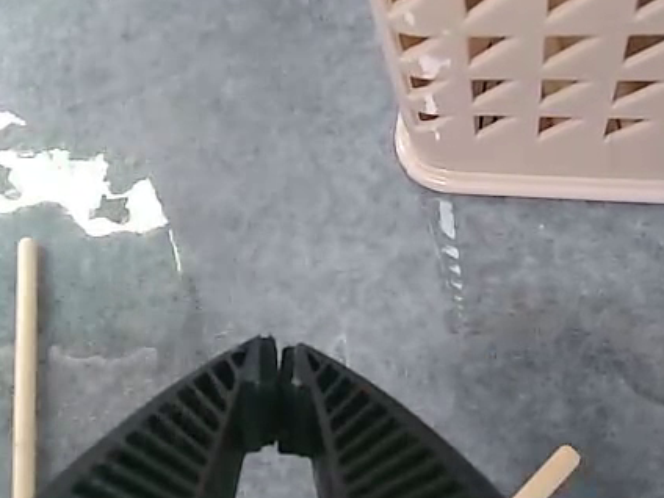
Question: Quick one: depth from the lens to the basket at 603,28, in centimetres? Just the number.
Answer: 13.4

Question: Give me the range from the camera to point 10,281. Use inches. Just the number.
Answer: 9.2

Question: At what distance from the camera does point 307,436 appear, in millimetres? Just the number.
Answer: 118

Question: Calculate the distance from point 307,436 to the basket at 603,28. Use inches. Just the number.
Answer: 3.7

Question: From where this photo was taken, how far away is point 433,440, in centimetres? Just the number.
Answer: 10.2

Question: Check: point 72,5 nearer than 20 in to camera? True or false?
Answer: true

